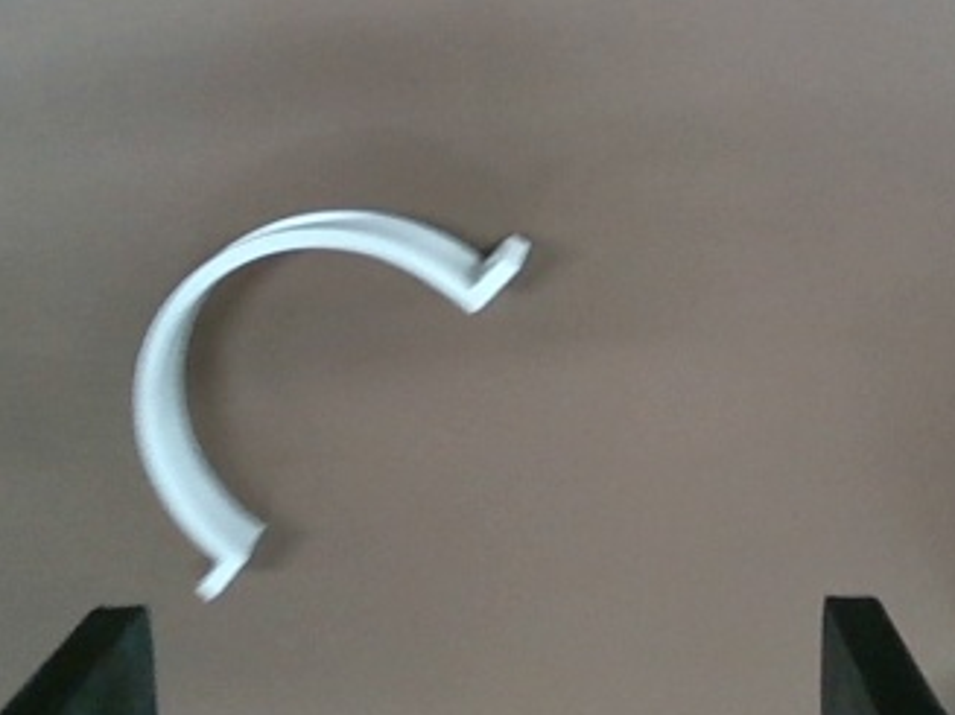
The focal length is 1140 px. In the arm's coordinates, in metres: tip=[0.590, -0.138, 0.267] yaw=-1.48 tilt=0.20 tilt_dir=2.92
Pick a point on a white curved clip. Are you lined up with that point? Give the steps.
White curved clip: pixel (427, 255)
Where the gripper would land: (582, 157)
Offset right in the picture ≈ -0.057 m
Offset up in the picture ≈ -0.033 m
Picture right, in the arm's axes = (cos(yaw), sin(yaw)) = (cos(-1.48), sin(-1.48)) = (0.091, -0.996)
Picture up, in the arm's axes = (-sin(yaw), cos(yaw)) = (0.996, 0.091)
Move = offset right * picture right + offset up * picture up = -0.057 * (0.091, -0.996) + (-0.033) * (0.996, 0.091) = (-0.038, 0.054) m
Target = tip + move = (0.590, -0.138) + (-0.038, 0.054) = (0.552, -0.084) m
Length of the move = sqrt((-0.038)^2 + 0.054^2) = 0.066 m
Lined up (within 0.02 m)? 0.066 >= 0.02, so no
